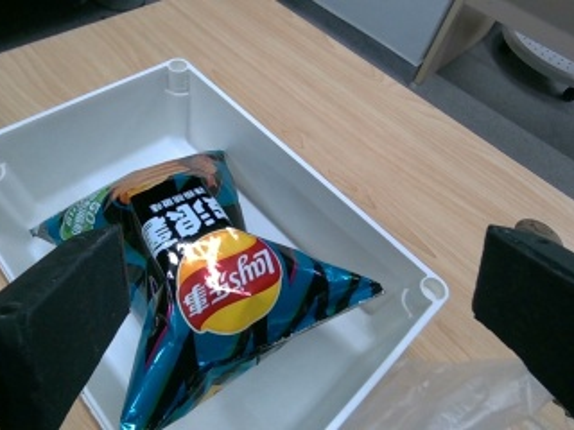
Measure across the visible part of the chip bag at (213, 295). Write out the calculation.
Physical size: about 11.7 cm
Edges: (149, 191), (255, 363)
Size in the image = sqrt((255 - 149)^2 + (363 - 191)^2) = 202 px
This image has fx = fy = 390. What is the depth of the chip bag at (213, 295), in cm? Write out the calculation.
Distance = focal length * physical size / size in the image = 390 * 11.7 / 202 = 22.6 cm
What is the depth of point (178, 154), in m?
0.388
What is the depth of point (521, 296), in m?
0.080
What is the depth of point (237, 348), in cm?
20.8
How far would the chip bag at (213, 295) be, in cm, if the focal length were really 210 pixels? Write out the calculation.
Distance = focal length * physical size / size in the image = 210 * 11.7 / 202 = 12.2 cm
